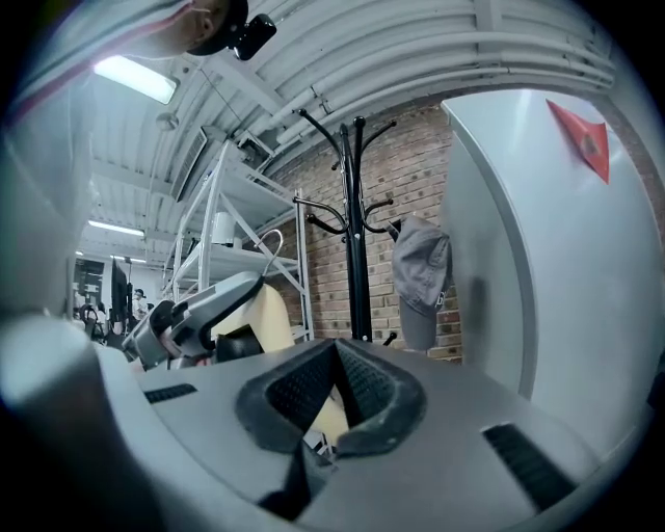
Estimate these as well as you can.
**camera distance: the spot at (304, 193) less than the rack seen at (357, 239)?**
Nope

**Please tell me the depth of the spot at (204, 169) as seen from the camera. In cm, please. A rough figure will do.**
~129cm

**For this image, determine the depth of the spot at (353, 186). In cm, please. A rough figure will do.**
~34cm

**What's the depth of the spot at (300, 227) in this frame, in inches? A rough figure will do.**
~41in

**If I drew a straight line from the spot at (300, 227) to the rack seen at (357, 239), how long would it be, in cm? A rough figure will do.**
~75cm

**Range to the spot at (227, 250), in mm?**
~614mm

